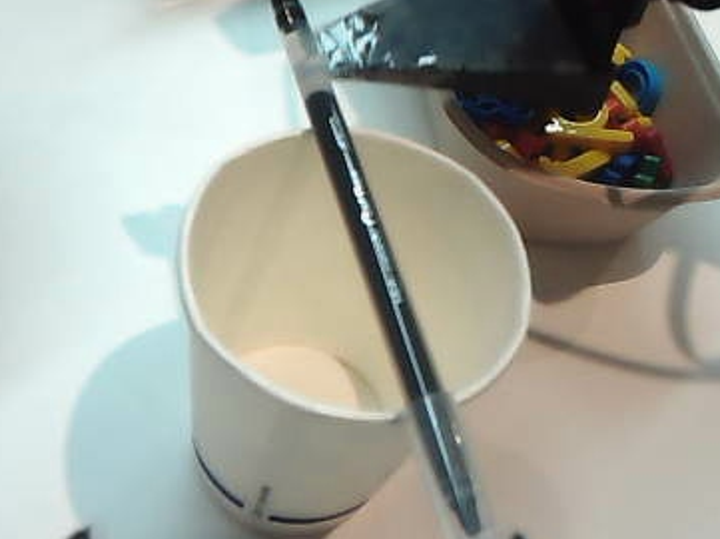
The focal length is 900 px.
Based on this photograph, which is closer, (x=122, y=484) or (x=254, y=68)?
(x=122, y=484)

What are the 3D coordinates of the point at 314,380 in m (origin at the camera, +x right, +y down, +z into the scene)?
(-0.013, 0.031, 0.257)

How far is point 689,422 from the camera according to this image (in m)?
0.287

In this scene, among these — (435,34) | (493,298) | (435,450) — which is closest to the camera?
(435,450)

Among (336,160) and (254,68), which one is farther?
(254,68)

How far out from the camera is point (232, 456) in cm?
20.4

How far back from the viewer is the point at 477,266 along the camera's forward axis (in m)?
0.209

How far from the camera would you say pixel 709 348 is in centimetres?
30.7

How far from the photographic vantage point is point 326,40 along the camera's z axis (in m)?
0.230

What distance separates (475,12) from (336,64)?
4.1 centimetres

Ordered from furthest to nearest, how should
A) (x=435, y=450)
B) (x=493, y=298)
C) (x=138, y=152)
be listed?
(x=138, y=152) > (x=493, y=298) > (x=435, y=450)

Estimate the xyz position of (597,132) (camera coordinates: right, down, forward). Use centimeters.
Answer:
(8.4, -4.8, 31.5)

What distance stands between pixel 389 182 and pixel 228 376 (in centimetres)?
6.7

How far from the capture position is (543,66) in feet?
0.762

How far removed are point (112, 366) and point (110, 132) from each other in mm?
86

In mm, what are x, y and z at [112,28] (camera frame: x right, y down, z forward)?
(-90, -87, 326)

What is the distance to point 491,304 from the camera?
0.665 feet

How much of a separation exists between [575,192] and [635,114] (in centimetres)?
8.6

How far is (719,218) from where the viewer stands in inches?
13.61

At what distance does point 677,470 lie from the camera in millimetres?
276

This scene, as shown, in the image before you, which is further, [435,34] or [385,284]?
[435,34]

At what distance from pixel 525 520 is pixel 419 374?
11.5 cm

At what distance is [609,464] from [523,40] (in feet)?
0.417
